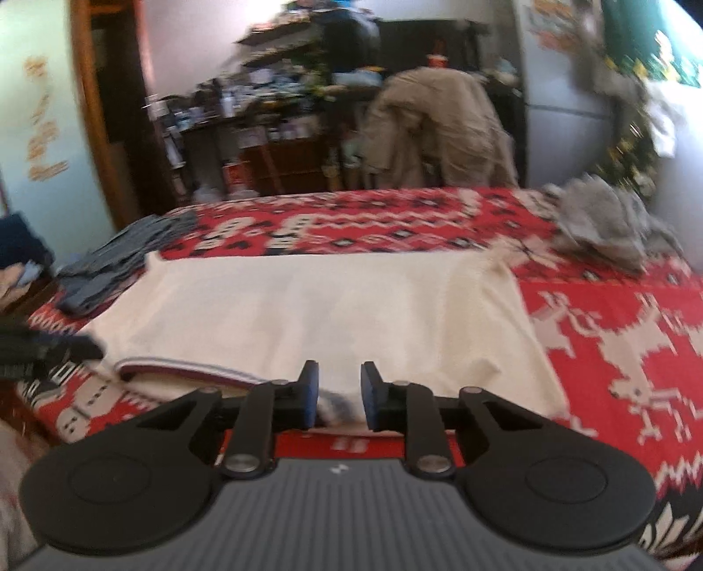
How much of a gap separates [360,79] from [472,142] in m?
0.791

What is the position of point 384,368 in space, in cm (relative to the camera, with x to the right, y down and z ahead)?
(2.9, 4.9, 19.9)

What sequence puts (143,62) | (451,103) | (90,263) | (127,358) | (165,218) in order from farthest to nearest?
(143,62) → (451,103) → (165,218) → (90,263) → (127,358)

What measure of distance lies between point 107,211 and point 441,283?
199.3 centimetres

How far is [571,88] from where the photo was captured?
3.319 ft

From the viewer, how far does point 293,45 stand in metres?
1.647

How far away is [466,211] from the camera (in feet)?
1.428

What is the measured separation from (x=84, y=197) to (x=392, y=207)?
179.9cm

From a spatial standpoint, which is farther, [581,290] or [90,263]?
[90,263]

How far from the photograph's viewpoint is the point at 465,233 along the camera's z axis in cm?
37.7

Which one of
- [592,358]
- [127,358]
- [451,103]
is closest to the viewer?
[592,358]

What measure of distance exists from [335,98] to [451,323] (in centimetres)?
156.1

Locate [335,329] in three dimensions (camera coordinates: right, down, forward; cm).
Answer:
(-0.2, 2.9, 23.9)

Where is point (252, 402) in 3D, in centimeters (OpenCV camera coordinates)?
(-2.3, 3.0, 8.1)

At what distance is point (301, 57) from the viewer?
1687mm

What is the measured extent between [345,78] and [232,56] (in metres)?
1.107

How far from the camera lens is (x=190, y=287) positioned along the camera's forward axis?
325 mm

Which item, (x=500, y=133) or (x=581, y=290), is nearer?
(x=581, y=290)

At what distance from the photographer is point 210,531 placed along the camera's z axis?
0.037 metres

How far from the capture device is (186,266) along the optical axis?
37.0 centimetres

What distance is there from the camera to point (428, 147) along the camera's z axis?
1086 mm

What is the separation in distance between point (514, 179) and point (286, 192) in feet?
4.312

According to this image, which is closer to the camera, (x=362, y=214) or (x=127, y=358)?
(x=127, y=358)
